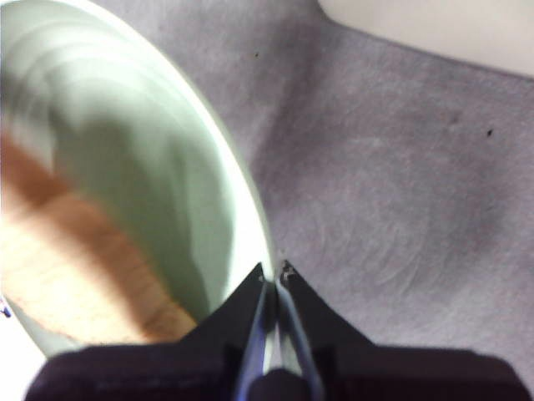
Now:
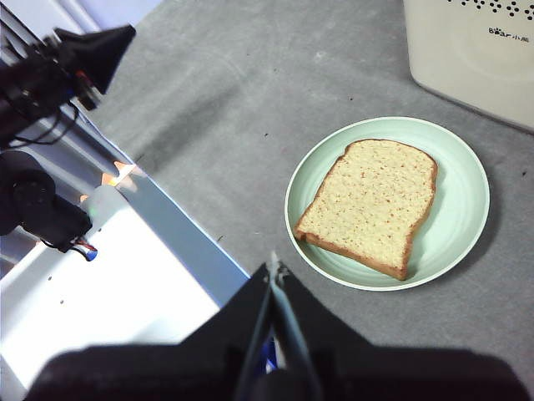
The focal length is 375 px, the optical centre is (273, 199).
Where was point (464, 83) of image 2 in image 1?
[392, 16]
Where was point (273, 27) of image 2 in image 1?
out of view
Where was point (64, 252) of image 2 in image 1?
out of view
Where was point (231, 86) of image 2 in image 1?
hidden
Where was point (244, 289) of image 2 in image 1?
on the gripper
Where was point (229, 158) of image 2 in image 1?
hidden
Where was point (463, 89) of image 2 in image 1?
[394, 25]
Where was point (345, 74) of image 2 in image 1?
[247, 20]
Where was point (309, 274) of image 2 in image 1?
hidden
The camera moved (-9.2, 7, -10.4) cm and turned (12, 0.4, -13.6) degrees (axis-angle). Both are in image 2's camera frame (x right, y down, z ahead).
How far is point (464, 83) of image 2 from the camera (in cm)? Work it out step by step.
Same point in image 1: (392, 16)
Lens distortion: small
Without the rotation = (392, 16) rotated by (-12, -0.4, 13.6) degrees = (409, 135)
Parallax in x = 409 − 464 = -55 px
Pixels from centre = 409 − 273 = 136 px
Depth = (focal length × move right − pixels from centre × move ahead) ÷ parallax = (375 × (-9.2) − 136 × (-10.4)) ÷ (-55) = (-3450 − (-1414.4)) ÷ (-55) = -2035.6 ÷ (-55) = 37.0 cm
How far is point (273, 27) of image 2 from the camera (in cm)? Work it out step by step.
Same point in image 1: out of view, so can't triangulate
Depth ≈ 61.3 cm
